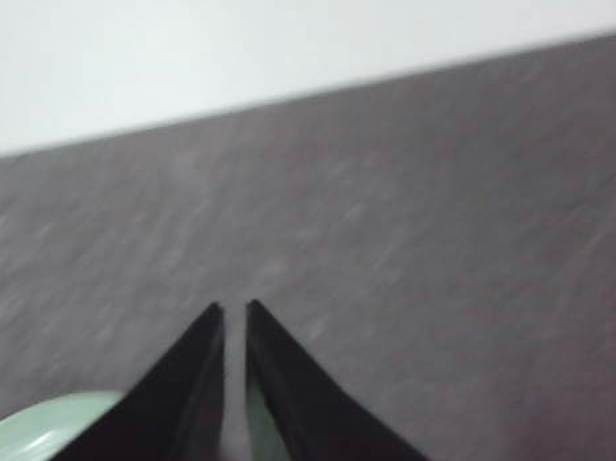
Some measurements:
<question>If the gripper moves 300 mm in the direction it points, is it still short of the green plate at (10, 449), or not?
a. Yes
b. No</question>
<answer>b. No</answer>
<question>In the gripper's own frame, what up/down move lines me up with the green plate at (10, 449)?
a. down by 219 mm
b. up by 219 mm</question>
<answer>a. down by 219 mm</answer>
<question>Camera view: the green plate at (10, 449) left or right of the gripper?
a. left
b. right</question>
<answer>a. left</answer>
